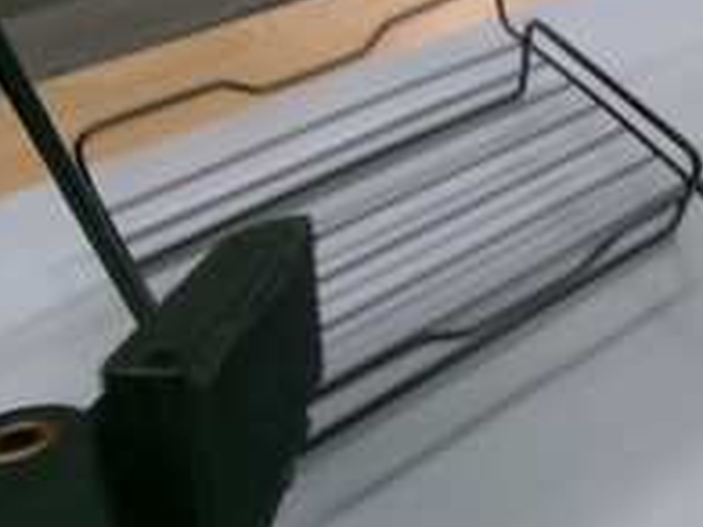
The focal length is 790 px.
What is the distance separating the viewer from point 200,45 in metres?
0.447

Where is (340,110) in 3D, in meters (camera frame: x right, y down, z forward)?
(-0.004, -0.074, 0.379)

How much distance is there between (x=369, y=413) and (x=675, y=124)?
20.6cm

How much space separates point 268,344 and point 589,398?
0.706 feet

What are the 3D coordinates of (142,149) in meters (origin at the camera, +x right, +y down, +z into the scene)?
(-0.091, -0.051, 0.370)

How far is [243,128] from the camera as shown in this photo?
375 mm

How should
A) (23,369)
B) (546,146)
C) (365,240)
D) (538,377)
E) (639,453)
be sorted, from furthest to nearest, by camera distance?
(546,146)
(365,240)
(23,369)
(538,377)
(639,453)

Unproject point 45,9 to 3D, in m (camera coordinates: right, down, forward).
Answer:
(-0.552, -0.469, 1.531)

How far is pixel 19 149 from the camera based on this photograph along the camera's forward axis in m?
0.403

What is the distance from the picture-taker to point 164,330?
0.253 feet

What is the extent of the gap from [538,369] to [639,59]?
19.8cm

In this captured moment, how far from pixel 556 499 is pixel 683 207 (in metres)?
0.132

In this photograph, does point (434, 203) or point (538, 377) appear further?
point (434, 203)

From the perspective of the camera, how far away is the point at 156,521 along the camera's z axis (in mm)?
75

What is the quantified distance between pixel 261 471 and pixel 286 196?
10.58 inches

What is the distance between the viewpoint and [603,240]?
1.035 ft

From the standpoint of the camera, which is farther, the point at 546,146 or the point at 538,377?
the point at 546,146

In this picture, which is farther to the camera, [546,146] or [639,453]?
[546,146]

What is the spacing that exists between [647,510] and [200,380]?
0.218 meters

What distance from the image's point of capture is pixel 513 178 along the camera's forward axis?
0.342 m

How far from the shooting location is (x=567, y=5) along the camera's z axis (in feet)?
1.382

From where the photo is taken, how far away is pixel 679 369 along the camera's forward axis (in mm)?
275

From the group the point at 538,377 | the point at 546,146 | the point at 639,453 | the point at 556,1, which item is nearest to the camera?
the point at 639,453
